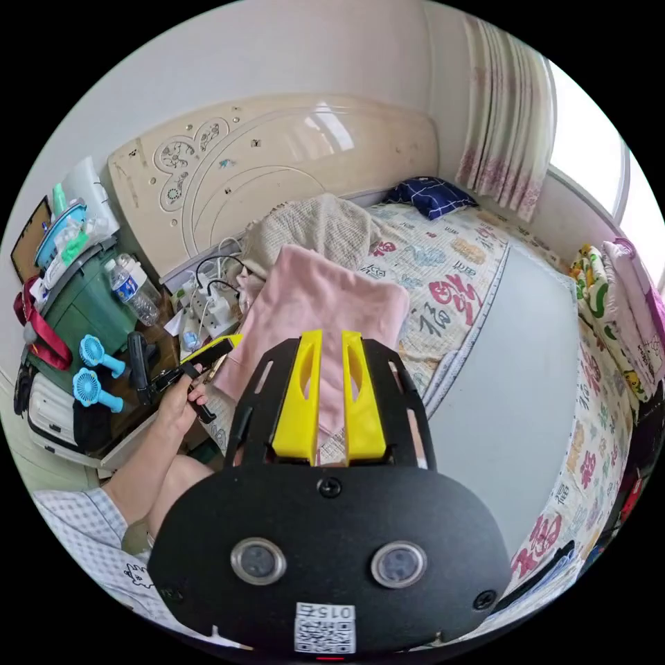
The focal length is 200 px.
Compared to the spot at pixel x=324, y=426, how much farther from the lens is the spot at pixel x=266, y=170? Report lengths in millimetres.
420 millimetres.
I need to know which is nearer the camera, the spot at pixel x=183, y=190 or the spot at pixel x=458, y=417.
The spot at pixel x=458, y=417.
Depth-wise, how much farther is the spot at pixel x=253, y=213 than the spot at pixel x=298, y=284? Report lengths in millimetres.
343 millimetres.
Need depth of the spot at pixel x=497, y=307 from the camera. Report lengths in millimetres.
773 millimetres.
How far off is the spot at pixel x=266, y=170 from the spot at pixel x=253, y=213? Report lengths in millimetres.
290 millimetres.
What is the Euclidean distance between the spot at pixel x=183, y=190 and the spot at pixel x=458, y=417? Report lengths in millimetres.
1638 millimetres.
